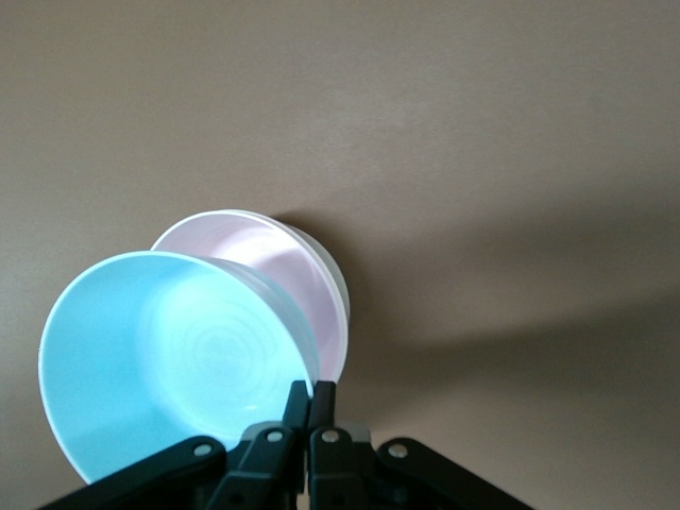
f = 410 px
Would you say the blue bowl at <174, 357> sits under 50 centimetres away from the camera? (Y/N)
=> Y
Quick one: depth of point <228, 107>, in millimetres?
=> ~250 millimetres
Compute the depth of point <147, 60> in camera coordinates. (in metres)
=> ~0.261 metres
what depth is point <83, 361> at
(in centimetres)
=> ~16.7 centimetres
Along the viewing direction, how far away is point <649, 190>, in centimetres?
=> ~19.2 centimetres
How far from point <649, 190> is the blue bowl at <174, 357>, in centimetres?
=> ~23.4 centimetres
